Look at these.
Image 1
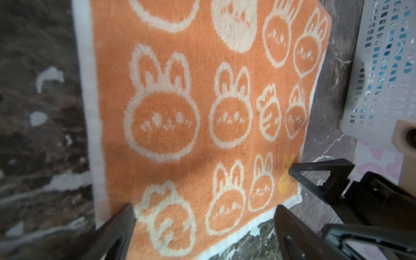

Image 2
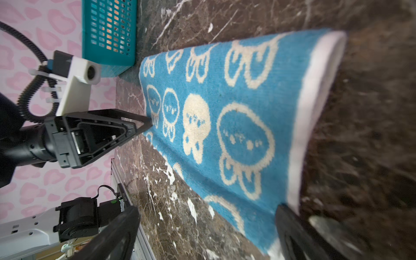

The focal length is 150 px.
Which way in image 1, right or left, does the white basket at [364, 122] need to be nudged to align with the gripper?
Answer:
Left.
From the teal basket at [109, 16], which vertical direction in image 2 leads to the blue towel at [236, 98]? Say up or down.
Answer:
Down.
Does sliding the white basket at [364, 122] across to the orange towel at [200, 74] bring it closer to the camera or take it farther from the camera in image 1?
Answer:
Closer.
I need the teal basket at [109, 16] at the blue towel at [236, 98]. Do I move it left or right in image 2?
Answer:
Right.
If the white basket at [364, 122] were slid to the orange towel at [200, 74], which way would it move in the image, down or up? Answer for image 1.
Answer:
Up.
